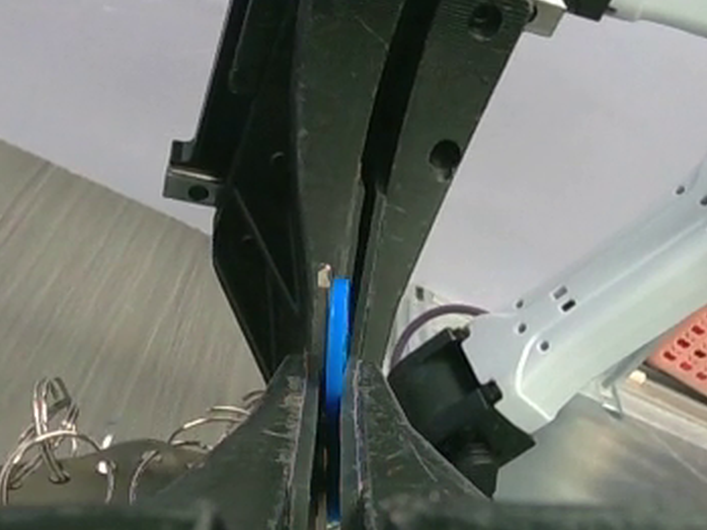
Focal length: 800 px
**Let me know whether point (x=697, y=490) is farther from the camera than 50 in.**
No.

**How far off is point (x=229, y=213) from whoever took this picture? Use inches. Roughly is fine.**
9

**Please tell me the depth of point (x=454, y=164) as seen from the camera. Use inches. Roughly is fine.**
8

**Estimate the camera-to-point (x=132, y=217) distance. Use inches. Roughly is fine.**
27

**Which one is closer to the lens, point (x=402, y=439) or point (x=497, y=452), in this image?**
point (x=402, y=439)

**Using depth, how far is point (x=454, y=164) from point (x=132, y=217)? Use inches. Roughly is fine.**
22

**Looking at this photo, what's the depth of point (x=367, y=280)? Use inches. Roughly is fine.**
7

